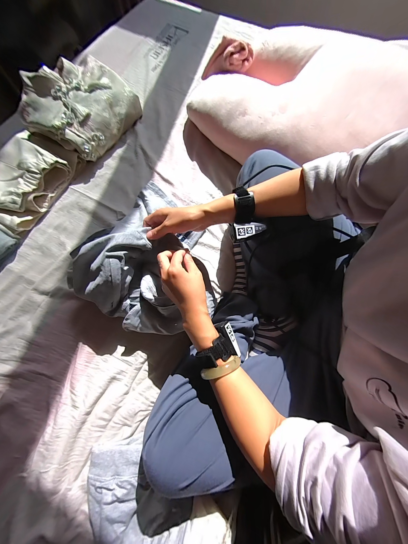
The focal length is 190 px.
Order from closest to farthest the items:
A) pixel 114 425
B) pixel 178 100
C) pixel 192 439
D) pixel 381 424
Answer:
1. pixel 381 424
2. pixel 192 439
3. pixel 114 425
4. pixel 178 100

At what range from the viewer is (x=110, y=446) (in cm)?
38.3

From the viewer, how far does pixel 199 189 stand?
0.564 metres

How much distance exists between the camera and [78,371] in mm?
427

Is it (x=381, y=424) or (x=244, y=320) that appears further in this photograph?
(x=244, y=320)

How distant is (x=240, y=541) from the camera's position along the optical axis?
29.5 cm

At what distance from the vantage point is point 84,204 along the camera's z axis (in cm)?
55.5

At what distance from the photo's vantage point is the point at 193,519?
32.6 centimetres

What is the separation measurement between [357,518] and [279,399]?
178mm

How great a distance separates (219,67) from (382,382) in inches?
33.10

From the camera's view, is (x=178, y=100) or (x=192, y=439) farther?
(x=178, y=100)

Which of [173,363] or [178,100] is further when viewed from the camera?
[178,100]

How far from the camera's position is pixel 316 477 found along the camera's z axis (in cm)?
18.9

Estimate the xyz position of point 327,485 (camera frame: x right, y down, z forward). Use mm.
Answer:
(120, 207, 185)

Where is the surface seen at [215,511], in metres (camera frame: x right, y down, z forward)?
(0.020, 0.414, 0.329)

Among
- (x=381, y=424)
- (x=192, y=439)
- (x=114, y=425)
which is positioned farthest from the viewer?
(x=114, y=425)

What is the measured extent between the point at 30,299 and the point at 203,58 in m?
1.004

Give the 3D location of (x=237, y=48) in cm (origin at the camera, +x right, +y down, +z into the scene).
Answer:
(9.5, -62.4, 53.1)

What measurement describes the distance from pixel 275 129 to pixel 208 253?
13.46 inches

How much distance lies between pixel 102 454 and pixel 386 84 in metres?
0.999

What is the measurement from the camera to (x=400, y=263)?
0.227 meters

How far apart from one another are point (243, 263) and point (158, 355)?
1.019ft

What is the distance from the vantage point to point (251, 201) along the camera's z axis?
34.7cm
